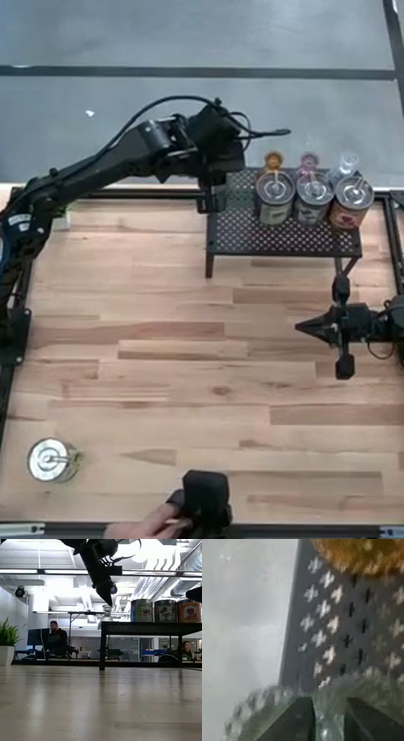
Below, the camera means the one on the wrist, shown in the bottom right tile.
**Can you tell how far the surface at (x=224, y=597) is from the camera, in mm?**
About 1498 mm

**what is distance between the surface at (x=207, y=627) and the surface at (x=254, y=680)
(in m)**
About 0.293 m

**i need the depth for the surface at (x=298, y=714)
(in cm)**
About 9.2 cm

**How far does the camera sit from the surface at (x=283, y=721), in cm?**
About 8.8 cm

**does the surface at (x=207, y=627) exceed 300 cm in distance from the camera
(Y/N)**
N

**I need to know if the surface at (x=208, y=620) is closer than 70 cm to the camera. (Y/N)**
N

